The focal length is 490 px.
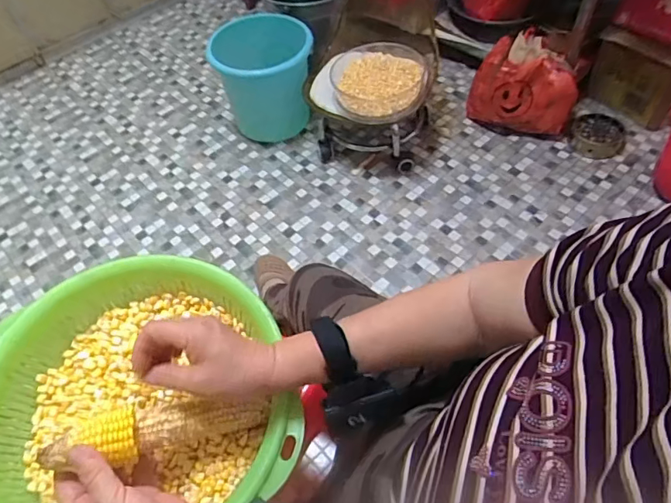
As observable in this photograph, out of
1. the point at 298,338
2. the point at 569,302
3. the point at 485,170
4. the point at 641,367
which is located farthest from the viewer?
the point at 485,170

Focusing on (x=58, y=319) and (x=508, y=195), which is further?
(x=508, y=195)

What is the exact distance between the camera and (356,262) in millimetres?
1259

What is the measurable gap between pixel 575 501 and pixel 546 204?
1.16 metres

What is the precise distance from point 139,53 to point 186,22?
249 mm

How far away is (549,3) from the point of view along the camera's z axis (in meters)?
1.48

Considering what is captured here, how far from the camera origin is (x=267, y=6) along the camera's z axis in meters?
1.48

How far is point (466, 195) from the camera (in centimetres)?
135.1

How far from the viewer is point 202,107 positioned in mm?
1668

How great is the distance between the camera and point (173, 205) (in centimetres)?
142.5

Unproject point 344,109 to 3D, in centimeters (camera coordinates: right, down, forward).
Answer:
(2.3, -36.6, 126.9)

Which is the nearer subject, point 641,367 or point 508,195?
point 641,367

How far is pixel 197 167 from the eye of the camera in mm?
1512

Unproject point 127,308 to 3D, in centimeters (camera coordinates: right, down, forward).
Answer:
(-24.5, 6.7, 58.0)

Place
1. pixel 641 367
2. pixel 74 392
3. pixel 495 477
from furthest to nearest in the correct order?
pixel 74 392, pixel 495 477, pixel 641 367

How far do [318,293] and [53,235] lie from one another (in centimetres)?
103.2

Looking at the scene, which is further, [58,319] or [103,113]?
[103,113]

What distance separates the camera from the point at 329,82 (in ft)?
4.14

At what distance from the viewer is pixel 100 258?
1.34 metres

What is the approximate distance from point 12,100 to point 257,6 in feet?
3.17

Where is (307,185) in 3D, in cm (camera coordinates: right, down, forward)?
(-8.2, -19.3, 143.5)

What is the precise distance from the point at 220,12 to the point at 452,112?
1082 mm

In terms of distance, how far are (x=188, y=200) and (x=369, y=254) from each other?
0.56m
